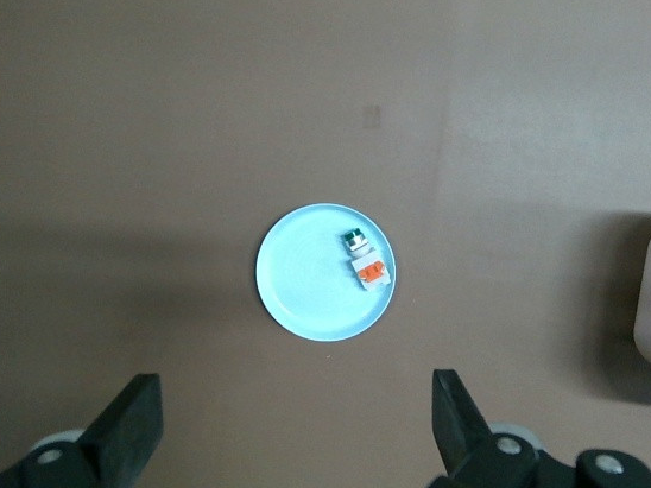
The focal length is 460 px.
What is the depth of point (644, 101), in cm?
58.9
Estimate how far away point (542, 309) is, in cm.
61.2
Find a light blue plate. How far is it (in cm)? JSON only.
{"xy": [309, 286], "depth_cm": 62.3}
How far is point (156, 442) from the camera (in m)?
0.144
